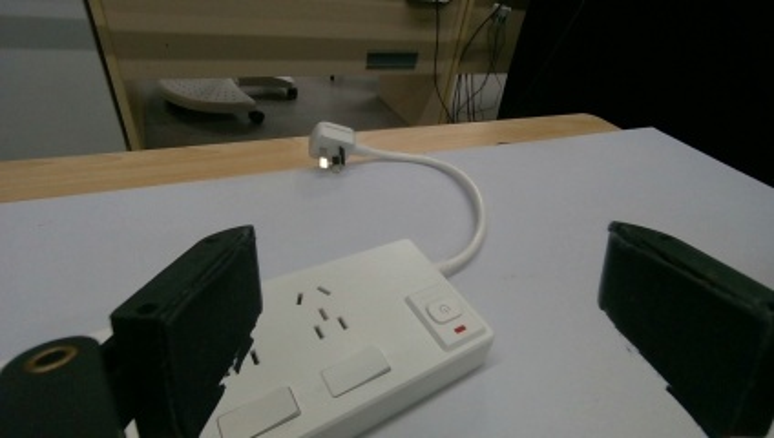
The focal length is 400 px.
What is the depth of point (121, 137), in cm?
122.3
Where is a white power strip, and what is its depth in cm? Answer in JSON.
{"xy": [371, 334], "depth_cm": 19.6}
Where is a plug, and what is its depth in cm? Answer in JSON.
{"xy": [331, 139], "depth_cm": 34.0}
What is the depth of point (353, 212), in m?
0.313
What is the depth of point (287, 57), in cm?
131.4
